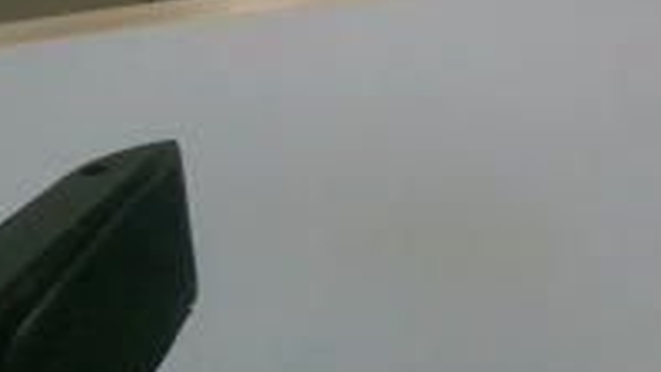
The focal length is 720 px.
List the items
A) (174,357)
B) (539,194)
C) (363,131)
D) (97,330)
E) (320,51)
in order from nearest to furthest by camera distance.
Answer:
(97,330) → (174,357) → (539,194) → (363,131) → (320,51)

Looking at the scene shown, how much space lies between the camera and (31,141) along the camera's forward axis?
0.33 metres

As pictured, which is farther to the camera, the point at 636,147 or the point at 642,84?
the point at 642,84

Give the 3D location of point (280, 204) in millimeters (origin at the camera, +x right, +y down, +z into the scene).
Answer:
(-18, 6, 280)

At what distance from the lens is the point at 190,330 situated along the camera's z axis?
0.23 metres

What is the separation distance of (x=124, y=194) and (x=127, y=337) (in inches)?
0.60

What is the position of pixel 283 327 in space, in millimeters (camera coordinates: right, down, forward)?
(-13, 43, 229)

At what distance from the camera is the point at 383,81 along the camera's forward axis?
353 mm

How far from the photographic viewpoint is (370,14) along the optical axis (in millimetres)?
423

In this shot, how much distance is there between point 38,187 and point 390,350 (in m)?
0.16

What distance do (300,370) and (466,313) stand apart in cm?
5.3

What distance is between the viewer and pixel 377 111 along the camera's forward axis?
1.080 feet

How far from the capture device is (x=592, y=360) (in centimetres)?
20.5

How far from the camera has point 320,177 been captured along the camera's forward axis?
0.29 metres

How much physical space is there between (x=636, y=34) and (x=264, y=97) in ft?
0.69

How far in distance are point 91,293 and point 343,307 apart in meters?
0.16

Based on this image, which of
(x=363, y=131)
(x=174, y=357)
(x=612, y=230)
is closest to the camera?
(x=174, y=357)

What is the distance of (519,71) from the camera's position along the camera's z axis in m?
0.35

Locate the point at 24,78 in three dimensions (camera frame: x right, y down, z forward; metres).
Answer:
(-0.147, -0.054, 0.379)

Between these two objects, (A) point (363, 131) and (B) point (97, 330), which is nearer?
(B) point (97, 330)

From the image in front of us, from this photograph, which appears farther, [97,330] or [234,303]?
[234,303]

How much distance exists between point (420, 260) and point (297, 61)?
0.540ft

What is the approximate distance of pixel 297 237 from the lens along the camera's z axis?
26.3 cm
